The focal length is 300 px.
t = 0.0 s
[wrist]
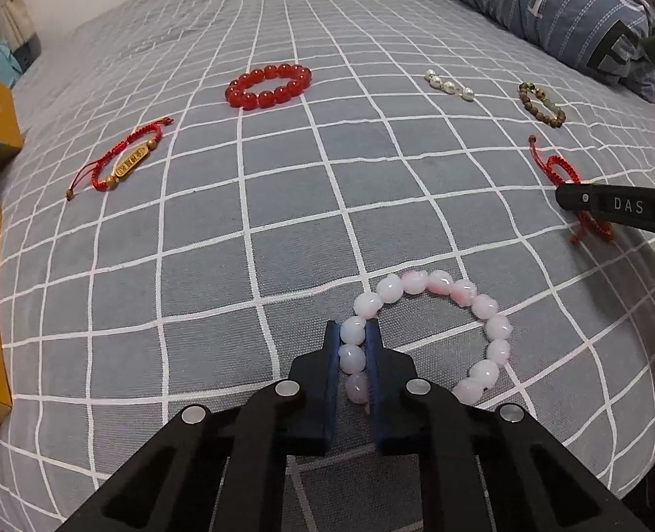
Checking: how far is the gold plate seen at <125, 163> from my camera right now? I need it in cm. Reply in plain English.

The depth of the gold plate seen at <125, 163> is 16.6 cm.

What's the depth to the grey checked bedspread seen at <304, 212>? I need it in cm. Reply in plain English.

In camera coordinates, the grey checked bedspread seen at <304, 212> has a depth of 15.4 cm.

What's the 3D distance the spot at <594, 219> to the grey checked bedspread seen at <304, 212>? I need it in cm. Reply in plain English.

In the real scene, the spot at <594, 219> and the grey checked bedspread seen at <304, 212> are separated by 19.8 cm, point to point.

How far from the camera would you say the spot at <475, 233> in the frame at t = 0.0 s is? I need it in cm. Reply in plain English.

The estimated depth of the spot at <475, 233> in the frame at t = 0.0 s from the camera is 14.9 cm.

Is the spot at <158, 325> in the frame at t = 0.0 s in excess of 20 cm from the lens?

no

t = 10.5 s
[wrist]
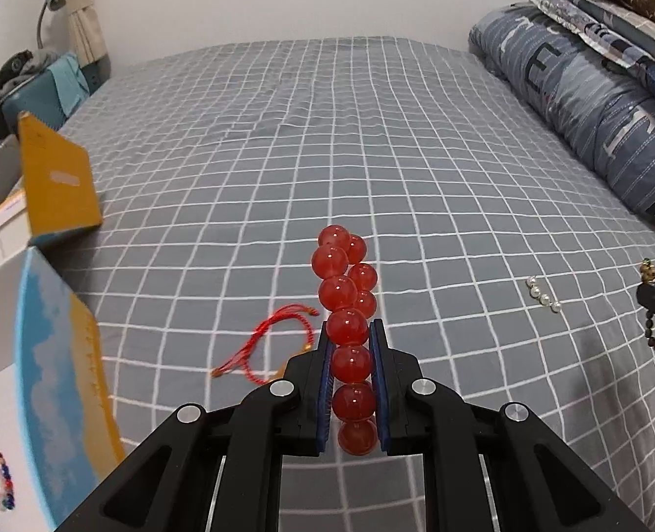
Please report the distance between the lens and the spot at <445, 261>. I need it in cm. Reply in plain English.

The estimated depth of the spot at <445, 261> from the camera is 30.3 cm.

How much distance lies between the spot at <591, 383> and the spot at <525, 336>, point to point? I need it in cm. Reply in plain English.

Measured in 3D, the distance from the spot at <591, 383> to the spot at <525, 336> is 9.9 cm.

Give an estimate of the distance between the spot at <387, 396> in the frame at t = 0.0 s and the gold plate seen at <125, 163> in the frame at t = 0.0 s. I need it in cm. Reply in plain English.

The real-world distance between the spot at <387, 396> in the frame at t = 0.0 s and the gold plate seen at <125, 163> in the frame at t = 0.0 s is approximately 21.0 cm.

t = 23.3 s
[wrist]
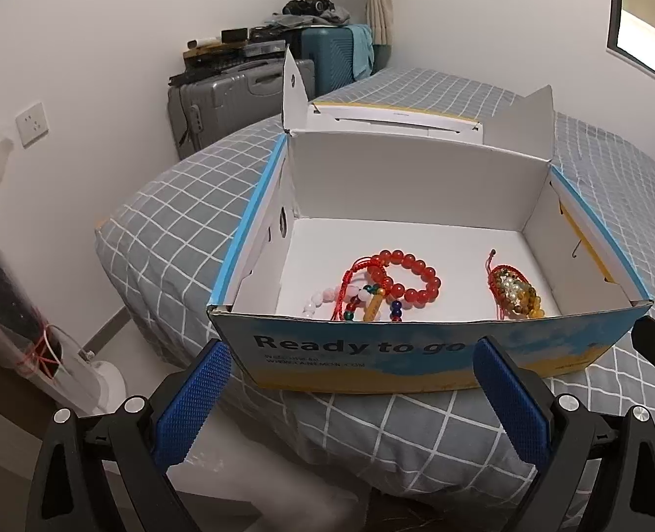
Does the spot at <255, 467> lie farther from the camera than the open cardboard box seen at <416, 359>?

yes

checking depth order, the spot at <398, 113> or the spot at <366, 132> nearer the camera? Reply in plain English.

The nearer to the camera, of the spot at <398, 113> and the spot at <366, 132>, is the spot at <366, 132>.

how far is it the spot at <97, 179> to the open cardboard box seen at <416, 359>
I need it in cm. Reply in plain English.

The vector from the spot at <97, 179> to the open cardboard box seen at <416, 359> has a length of 93.3 cm.

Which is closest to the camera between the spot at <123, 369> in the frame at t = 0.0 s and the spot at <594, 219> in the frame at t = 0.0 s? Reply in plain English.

Comparing the spot at <123, 369> in the frame at t = 0.0 s and the spot at <594, 219> in the frame at t = 0.0 s, the smaller distance from the camera belongs to the spot at <123, 369> in the frame at t = 0.0 s.

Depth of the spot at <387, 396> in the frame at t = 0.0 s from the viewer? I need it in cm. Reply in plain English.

From the lens, the spot at <387, 396> in the frame at t = 0.0 s is about 7.8 cm away.

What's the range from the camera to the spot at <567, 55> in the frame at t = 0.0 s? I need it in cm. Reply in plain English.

The camera sees the spot at <567, 55> in the frame at t = 0.0 s at a depth of 32.8 cm.

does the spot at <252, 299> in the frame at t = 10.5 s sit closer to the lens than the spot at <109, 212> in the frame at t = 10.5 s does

yes

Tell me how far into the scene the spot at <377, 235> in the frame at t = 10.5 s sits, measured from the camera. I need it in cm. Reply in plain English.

The depth of the spot at <377, 235> in the frame at t = 10.5 s is 32.9 cm.

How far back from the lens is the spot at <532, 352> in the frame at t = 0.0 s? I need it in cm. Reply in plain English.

Along the camera's viewing axis, the spot at <532, 352> in the frame at t = 0.0 s is 11.2 cm out.

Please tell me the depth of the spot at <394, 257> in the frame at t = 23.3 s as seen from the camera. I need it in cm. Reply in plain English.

The distance from the camera to the spot at <394, 257> in the frame at t = 23.3 s is 32.8 cm.

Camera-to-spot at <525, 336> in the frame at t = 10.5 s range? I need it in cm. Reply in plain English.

From the lens, the spot at <525, 336> in the frame at t = 10.5 s is about 24.0 cm away.

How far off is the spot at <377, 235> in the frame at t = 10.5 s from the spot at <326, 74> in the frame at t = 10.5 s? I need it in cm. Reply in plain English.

A straight line from the spot at <326, 74> in the frame at t = 10.5 s to the spot at <377, 235> in the frame at t = 10.5 s would be 61.0 cm long.

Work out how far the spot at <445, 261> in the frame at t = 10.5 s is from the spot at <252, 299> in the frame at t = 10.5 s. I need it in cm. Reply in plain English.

Measured in 3D, the distance from the spot at <445, 261> in the frame at t = 10.5 s to the spot at <252, 299> in the frame at t = 10.5 s is 20.1 cm.

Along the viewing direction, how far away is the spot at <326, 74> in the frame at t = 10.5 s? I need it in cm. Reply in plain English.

The scene depth at the spot at <326, 74> in the frame at t = 10.5 s is 69.7 cm.

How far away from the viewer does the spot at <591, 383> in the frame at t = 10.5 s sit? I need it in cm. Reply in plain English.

The spot at <591, 383> in the frame at t = 10.5 s has a depth from the camera of 19.9 cm.

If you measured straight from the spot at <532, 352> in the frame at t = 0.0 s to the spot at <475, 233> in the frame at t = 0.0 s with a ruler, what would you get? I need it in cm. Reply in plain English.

The distance from the spot at <532, 352> in the frame at t = 0.0 s to the spot at <475, 233> in the frame at t = 0.0 s is 7.0 cm.

